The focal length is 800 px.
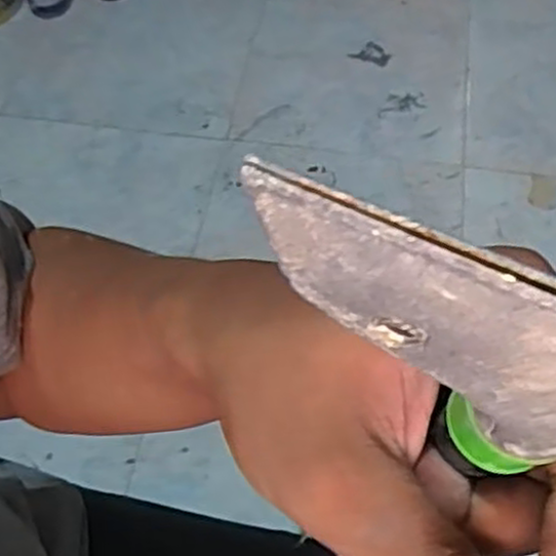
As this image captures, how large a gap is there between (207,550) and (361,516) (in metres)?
0.548

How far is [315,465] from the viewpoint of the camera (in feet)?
0.602

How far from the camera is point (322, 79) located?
52.89 inches

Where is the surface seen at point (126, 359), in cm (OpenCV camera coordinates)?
(-5.6, 3.0, 30.0)

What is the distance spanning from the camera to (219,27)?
144.1cm

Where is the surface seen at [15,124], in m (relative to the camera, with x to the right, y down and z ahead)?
(-0.428, -0.251, 1.310)

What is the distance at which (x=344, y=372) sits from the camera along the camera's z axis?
0.189 m

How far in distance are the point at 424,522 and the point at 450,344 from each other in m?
0.080

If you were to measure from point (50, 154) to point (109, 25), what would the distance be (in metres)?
0.305

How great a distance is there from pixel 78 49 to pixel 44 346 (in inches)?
46.59

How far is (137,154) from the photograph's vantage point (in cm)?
132.9

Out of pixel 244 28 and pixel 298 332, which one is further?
pixel 244 28

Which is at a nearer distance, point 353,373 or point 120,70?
point 353,373

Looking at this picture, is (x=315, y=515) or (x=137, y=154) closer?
(x=315, y=515)

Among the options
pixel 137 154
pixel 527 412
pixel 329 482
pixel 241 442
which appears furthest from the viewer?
pixel 137 154

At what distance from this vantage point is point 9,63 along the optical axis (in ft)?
4.639

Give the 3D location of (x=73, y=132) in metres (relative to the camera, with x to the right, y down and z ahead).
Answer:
(-0.339, -0.241, 1.327)

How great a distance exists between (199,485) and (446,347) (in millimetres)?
921

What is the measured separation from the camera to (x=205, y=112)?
4.366 feet

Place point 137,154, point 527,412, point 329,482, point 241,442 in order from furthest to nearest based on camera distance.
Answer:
point 137,154
point 241,442
point 329,482
point 527,412

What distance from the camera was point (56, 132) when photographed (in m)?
1.327

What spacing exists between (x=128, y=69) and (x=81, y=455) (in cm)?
71.0

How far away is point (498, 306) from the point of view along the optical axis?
0.322 ft
